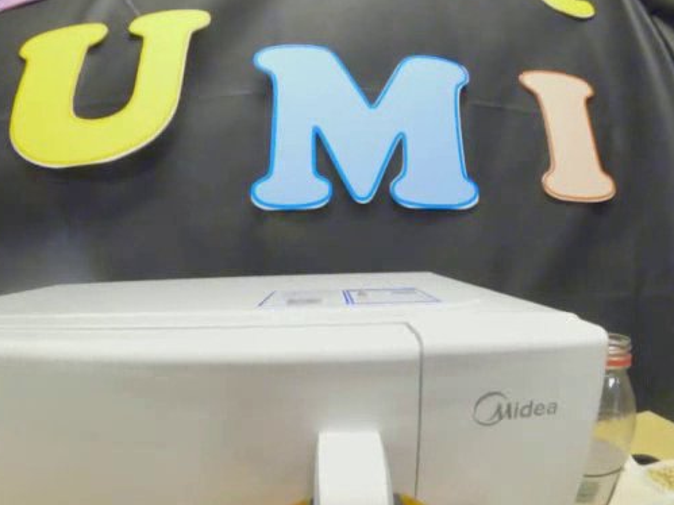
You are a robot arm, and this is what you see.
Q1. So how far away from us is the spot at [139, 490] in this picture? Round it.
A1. 0.13m.

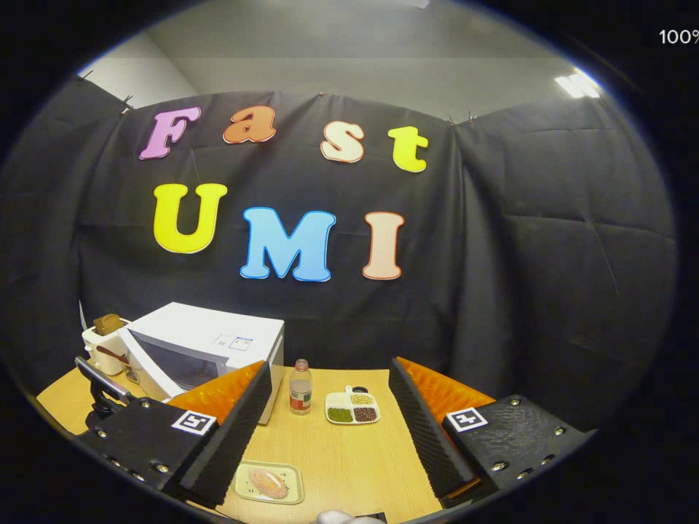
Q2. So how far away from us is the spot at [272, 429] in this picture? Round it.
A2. 0.41m.

